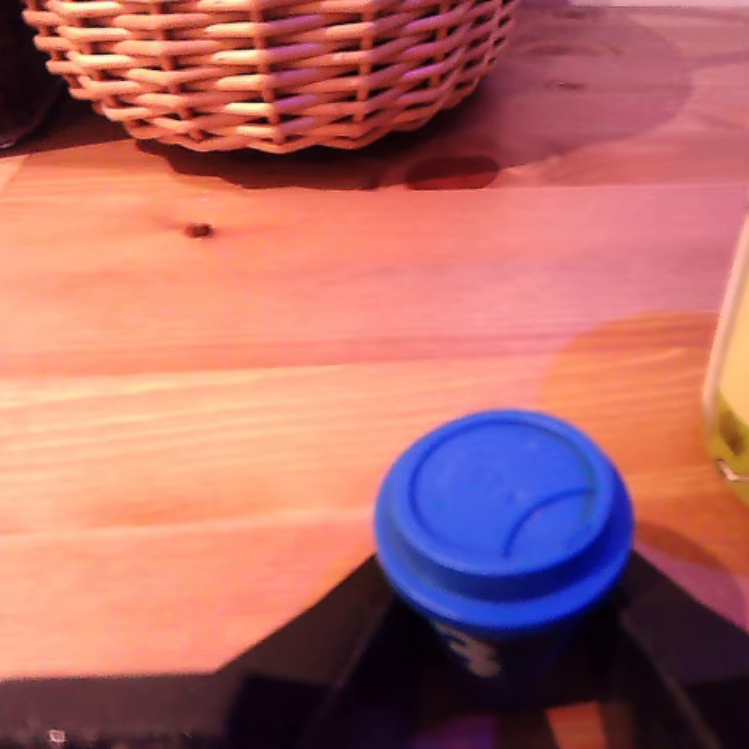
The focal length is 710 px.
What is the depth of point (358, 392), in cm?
17.1
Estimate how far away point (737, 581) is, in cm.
13.4
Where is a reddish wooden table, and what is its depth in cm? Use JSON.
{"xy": [202, 390], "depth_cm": 17.1}
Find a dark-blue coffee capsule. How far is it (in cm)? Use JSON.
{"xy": [501, 507], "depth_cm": 8.7}
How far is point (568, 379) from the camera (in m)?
0.176
